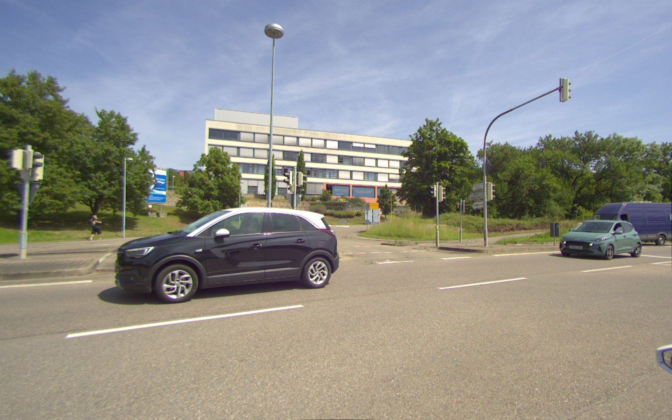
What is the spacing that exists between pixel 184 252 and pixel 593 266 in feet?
37.2

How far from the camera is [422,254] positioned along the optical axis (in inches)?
513

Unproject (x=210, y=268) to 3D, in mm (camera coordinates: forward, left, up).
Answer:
(5867, 2176, -925)

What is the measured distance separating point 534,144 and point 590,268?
45145 mm

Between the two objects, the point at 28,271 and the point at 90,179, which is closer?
the point at 28,271

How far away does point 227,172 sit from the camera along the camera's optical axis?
4723cm

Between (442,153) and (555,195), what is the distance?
46.7 ft

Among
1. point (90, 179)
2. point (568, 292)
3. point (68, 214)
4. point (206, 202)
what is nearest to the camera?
point (568, 292)

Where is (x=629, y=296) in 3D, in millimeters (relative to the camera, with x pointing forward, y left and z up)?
(6519, -5499, -1528)

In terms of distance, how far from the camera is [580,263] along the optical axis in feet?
36.1

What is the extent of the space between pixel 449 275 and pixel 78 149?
3234 centimetres

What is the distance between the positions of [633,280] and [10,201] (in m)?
35.7

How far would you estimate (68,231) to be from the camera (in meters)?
26.7

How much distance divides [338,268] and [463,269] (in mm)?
4036

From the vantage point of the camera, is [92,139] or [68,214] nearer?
[92,139]

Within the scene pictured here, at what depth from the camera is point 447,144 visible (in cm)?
4580

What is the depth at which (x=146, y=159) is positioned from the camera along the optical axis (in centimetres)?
3378

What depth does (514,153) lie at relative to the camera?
4437cm

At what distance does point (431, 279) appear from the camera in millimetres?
7807

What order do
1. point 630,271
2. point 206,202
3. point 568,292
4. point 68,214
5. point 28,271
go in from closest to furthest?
point 568,292, point 28,271, point 630,271, point 68,214, point 206,202

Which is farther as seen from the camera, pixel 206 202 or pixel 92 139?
pixel 206 202

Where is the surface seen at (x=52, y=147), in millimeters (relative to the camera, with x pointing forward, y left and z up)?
(31136, 25848, 5685)

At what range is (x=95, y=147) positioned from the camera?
29451 millimetres
